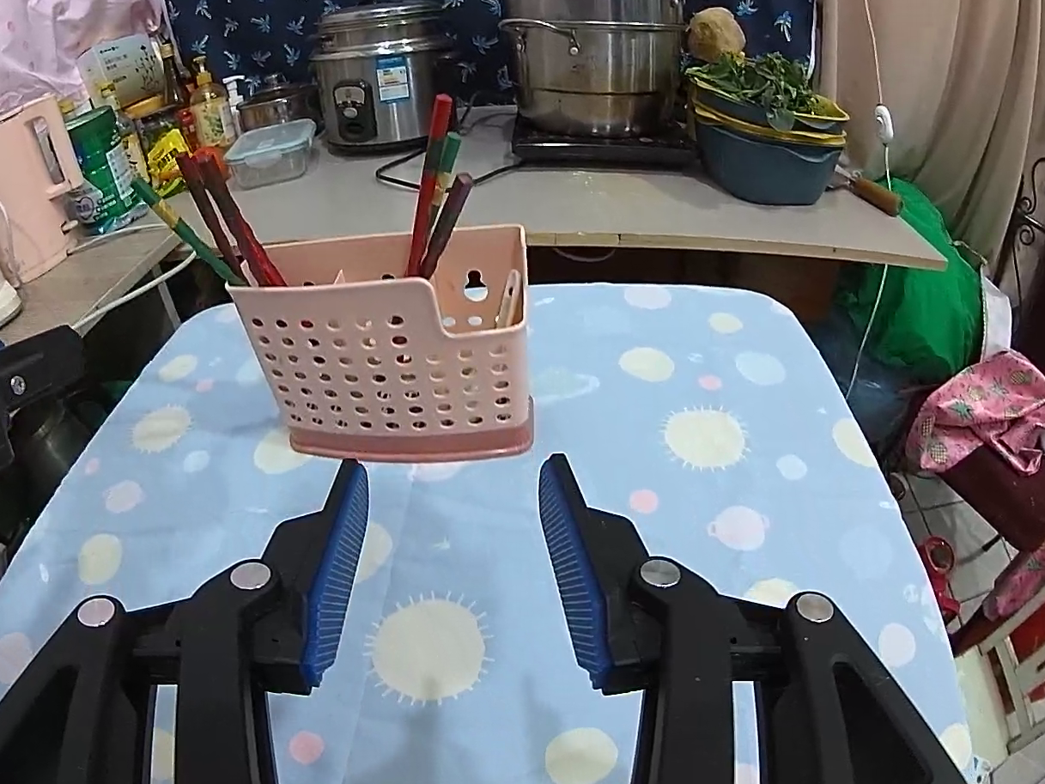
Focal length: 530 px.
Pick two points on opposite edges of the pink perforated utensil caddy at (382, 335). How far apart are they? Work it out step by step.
Real size ≈ 16.0 cm
Edge pixels: (375, 236), (393, 461)
Size in the image = √((393 − 375)² + (461 − 236)²) = 226 px
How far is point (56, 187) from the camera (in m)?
0.596
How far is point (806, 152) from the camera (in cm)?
53.9
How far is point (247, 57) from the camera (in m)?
1.075
